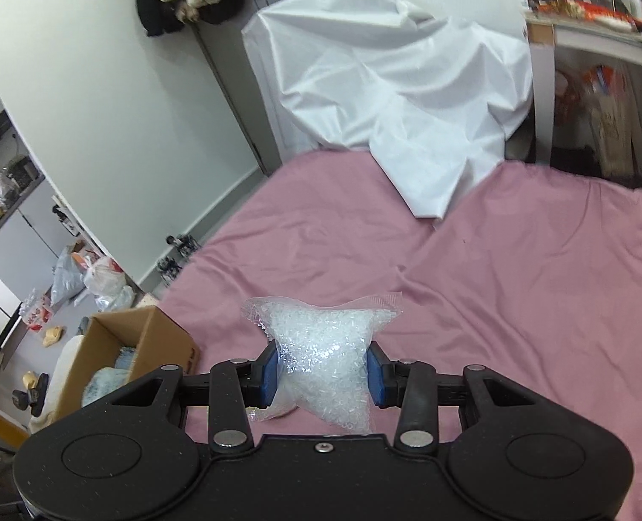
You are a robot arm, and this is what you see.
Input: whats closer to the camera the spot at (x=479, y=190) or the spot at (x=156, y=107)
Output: spot at (x=479, y=190)
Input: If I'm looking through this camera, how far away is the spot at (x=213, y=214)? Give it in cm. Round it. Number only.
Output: 152
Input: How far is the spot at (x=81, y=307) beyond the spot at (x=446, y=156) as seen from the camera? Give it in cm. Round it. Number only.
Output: 100
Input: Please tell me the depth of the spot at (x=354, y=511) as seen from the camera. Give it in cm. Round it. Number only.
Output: 4
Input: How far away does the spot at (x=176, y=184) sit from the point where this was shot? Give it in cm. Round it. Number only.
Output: 133
